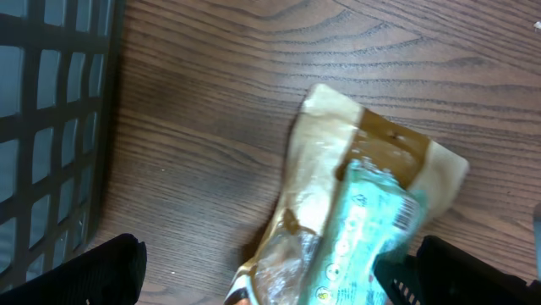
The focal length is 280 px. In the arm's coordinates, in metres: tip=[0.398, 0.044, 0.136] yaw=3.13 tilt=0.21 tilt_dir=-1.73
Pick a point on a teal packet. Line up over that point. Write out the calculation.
Teal packet: pixel (380, 212)
Going straight down, the gripper lands at: (265, 151)
Offset right in the image ≈ 0.084 m
Offset up in the image ≈ -0.035 m
Image right, in the arm's axes = (cos(yaw), sin(yaw)) = (cos(3.13), sin(3.13)) = (-1.000, 0.012)
Image up, in the arm's axes = (-sin(yaw), cos(yaw)) = (-0.012, -1.000)
Move = offset right · image right + offset up · image up = 0.084 · (-1.000, 0.012) + (-0.035) · (-0.012, -1.000) = (-0.084, 0.036) m
Target = tip + move = (0.398, 0.044) + (-0.084, 0.036) = (0.314, 0.080) m
Distance to move = √((-0.084)² + 0.036²) = 0.091 m
Lined up to begin with (within 0.02 m)? 0.091 ≥ 0.02, so no
